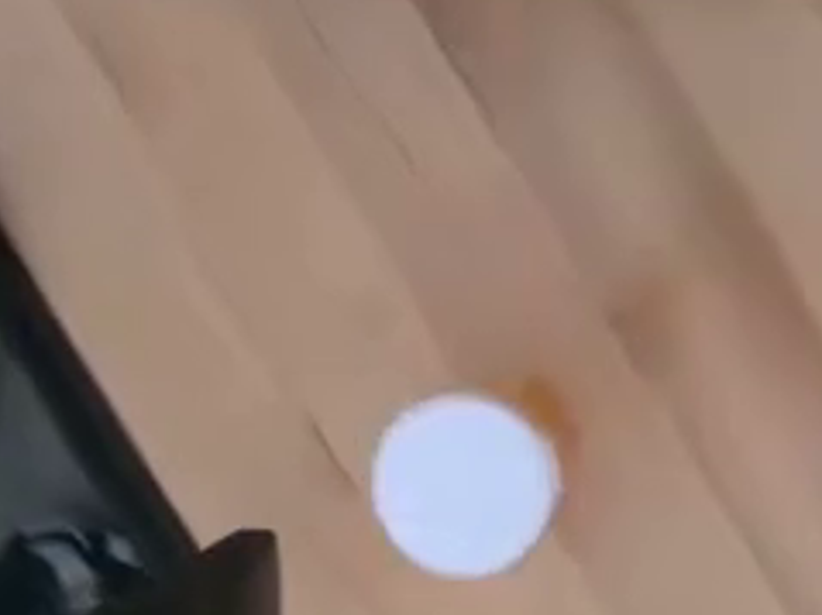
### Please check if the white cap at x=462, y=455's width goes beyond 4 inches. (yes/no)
no

